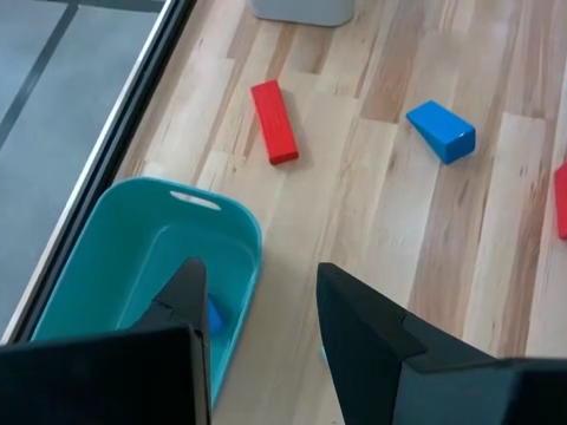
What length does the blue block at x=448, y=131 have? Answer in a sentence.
The length of the blue block at x=448, y=131 is about 6.3cm.
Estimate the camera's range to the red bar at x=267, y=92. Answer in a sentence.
The distance from the camera to the red bar at x=267, y=92 is 39.9cm.
